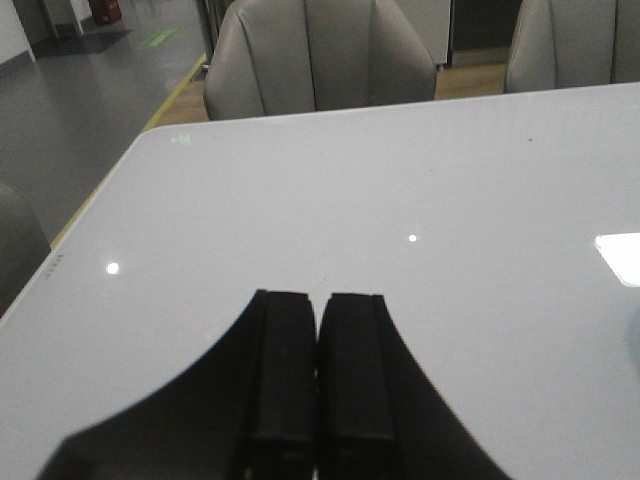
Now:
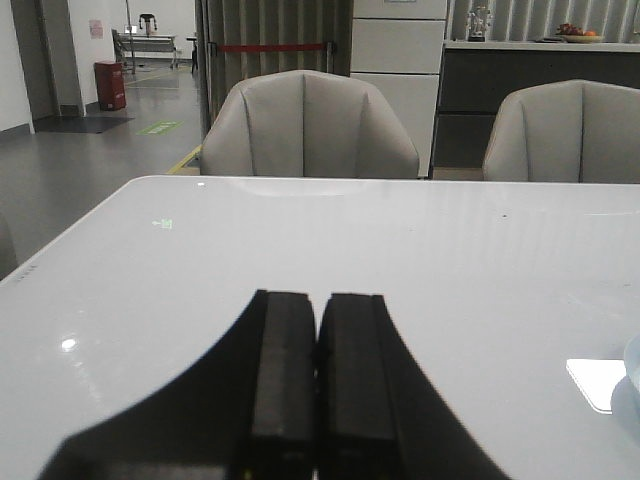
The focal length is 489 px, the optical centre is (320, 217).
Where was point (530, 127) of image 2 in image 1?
[557, 20]
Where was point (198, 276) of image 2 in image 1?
[218, 251]
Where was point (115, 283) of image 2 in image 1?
[139, 267]
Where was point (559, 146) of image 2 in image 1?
[590, 38]
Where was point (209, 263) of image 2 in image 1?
[227, 233]
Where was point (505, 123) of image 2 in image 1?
[529, 18]
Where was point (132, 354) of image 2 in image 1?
[166, 351]
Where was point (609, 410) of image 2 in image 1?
out of view
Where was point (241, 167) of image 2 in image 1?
[248, 99]
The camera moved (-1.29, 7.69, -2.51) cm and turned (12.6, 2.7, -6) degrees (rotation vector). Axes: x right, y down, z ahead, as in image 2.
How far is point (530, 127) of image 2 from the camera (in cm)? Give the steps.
Match in image 1: (557, 20)
Lens distortion: small
Without the rotation = (557, 20) rotated by (-12.6, -2.7, 6) degrees = (530, 161)
Disparity in y = 161 - 127 = 34 px
Pixels from centre = 161 - 217 = -56 px
Depth = (focal length * move down - pixels from centre * move ahead) / disparity = (489 * 7.69 - (-56) * (-2.51)) / 34 = (3760.41 - 140.56) / 34 = 3619.85 / 34 = 106.5 cm
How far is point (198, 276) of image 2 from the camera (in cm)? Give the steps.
Match in image 1: (218, 251)
Lens distortion: small
Without the rotation = (218, 251) rotated by (-12.6, -2.7, 6) degrees = (180, 351)
Disparity in y = 351 - 276 = 75 px
Pixels from centre = 351 - 217 = 134 px
Depth = (focal length * move down - pixels from centre * move ahead) / disparity = (489 * 7.69 - 134 * (-2.51)) / 75 = (3760.41 - (-336.34)) / 75 = 4096.75 / 75 = 54.6 cm
